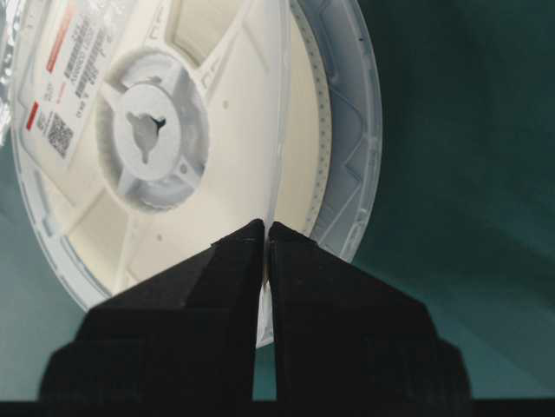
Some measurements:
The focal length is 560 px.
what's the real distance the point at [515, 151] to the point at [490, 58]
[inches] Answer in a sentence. My estimate is 1.0 in.
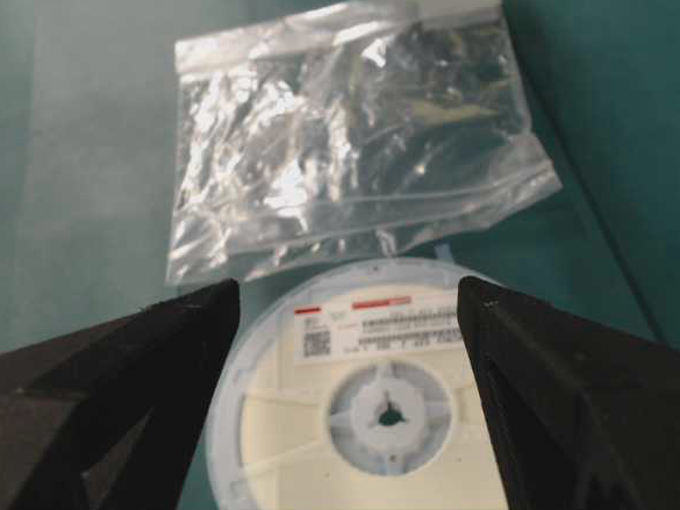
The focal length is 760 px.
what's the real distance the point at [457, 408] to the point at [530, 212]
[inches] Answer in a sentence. My estimate is 4.9 in.
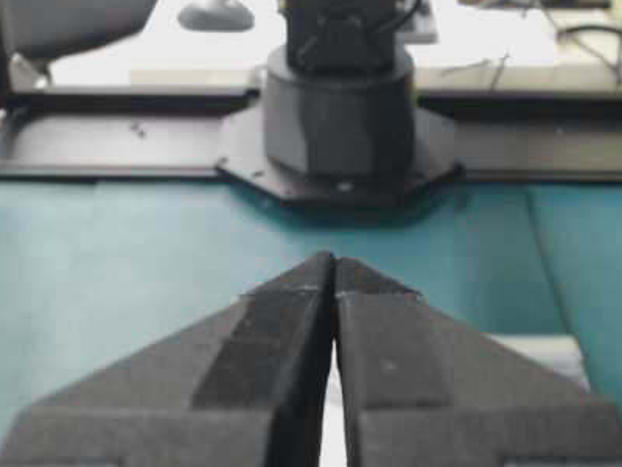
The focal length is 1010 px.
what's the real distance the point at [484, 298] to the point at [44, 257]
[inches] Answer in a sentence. My estimate is 12.3 in.
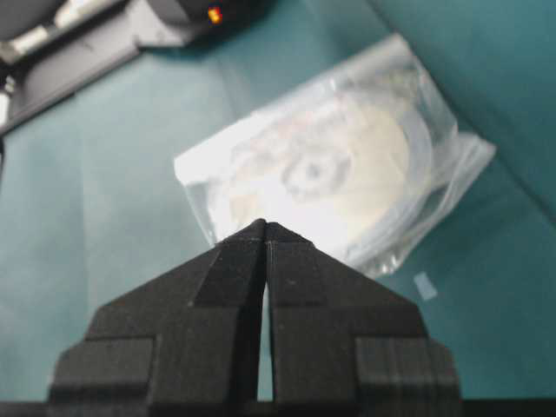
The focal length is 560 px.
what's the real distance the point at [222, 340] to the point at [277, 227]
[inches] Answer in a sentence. My estimate is 2.5 in.
